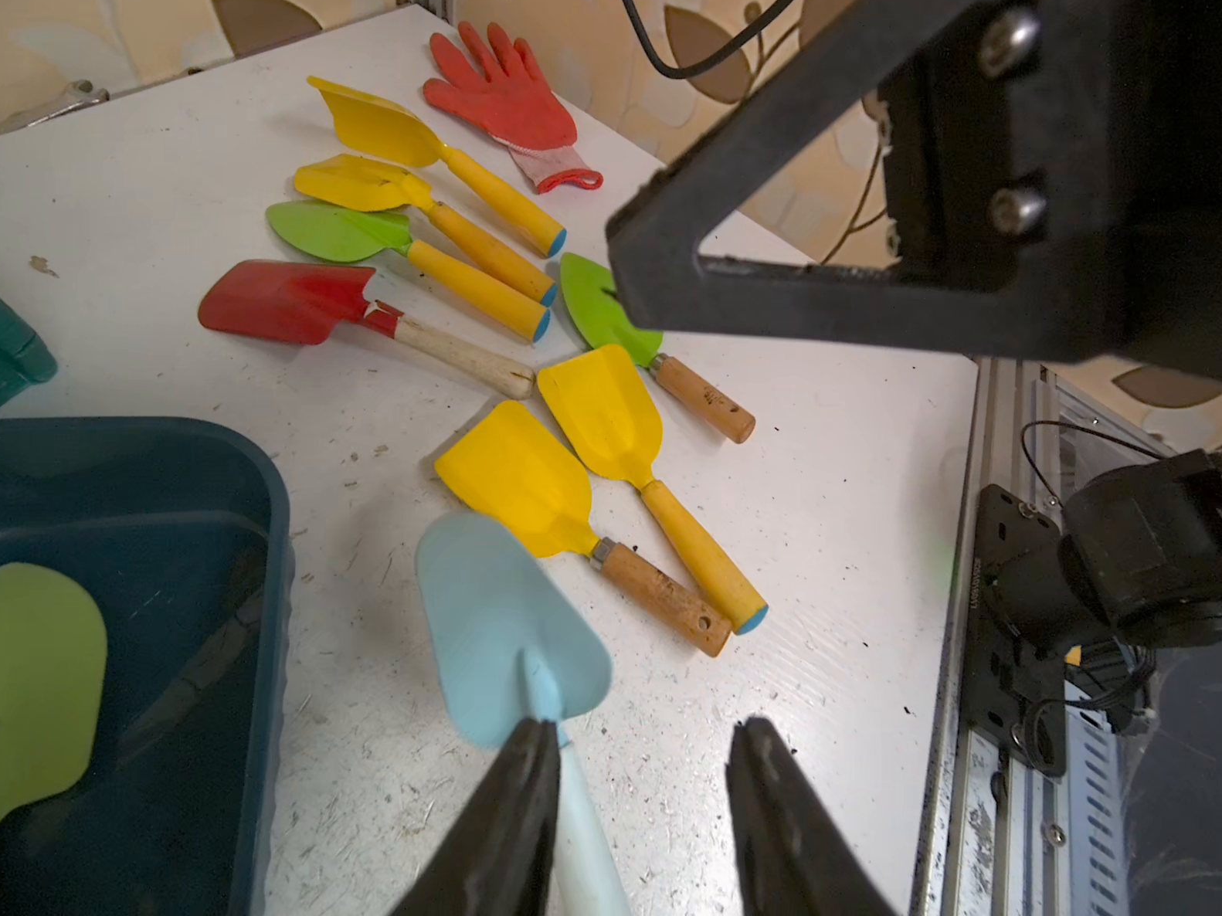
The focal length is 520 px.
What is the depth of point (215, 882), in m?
0.205
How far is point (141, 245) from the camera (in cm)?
33.2
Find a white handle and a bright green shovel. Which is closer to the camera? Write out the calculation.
White handle: pixel (490, 367), depth ≈ 33.7 cm
Bright green shovel: pixel (588, 286), depth ≈ 40.9 cm
Compare the depths: 33.7 < 40.9
Closer to the camera: white handle
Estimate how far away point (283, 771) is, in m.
0.227
